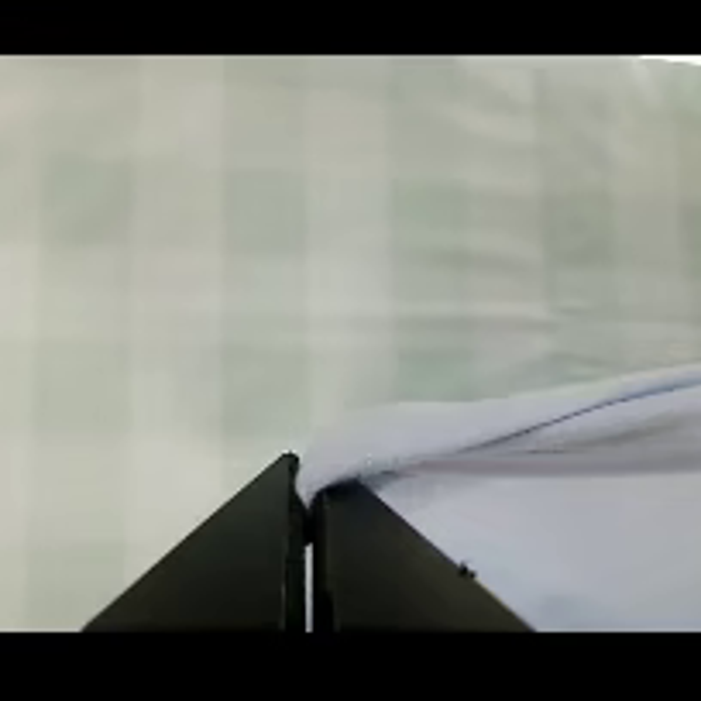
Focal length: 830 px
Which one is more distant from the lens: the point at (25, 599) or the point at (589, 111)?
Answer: The point at (589, 111) is farther.
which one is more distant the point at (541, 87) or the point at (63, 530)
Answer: the point at (541, 87)
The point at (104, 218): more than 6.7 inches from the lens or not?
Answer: yes
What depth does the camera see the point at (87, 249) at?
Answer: Its depth is about 14 inches.
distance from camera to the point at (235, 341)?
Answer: Looks like 14 inches.
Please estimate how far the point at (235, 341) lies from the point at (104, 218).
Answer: Roughly 3 inches in a straight line.
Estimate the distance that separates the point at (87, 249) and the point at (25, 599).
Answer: Around 6 inches.
